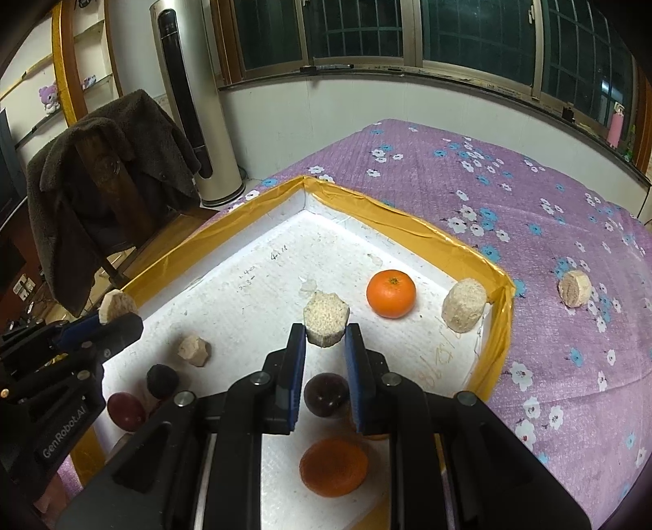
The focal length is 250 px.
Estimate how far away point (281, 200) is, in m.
0.23
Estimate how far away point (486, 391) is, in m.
0.10
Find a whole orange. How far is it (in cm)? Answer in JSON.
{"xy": [390, 289], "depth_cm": 15.9}
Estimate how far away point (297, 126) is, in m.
1.35
